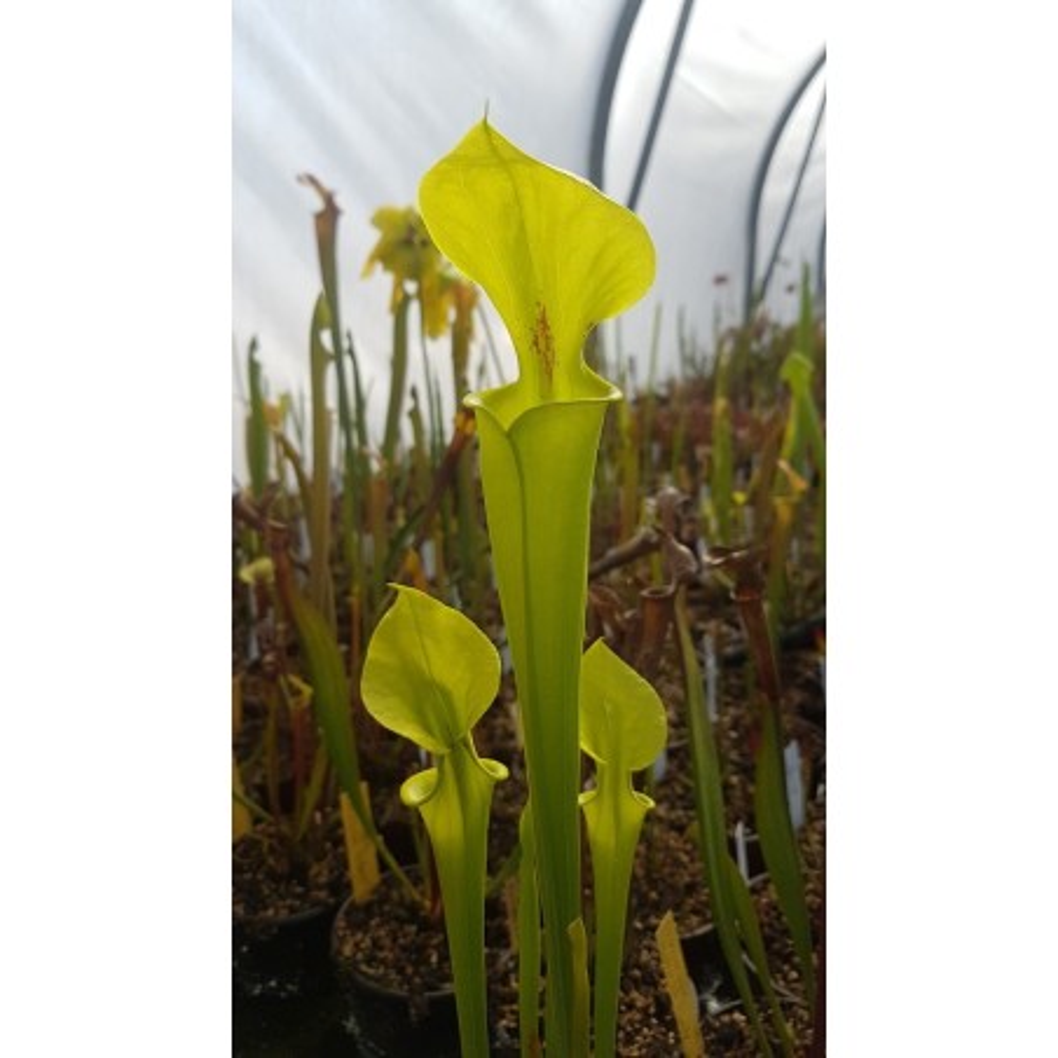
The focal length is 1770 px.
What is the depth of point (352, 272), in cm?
138.7
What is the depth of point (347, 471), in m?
1.433
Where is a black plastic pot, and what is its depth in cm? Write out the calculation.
Position in the image: (282, 953)
Endpoints: (232, 974), (328, 937)
Span in pixels = √((328 − 232)² + (974 − 937)²) = 103 px
True span ≈ 8.0 cm
Depth = focal length × true span / span in pixels = 1770 × 8.0 / 103 = 137.5 cm
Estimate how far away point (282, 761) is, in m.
1.433
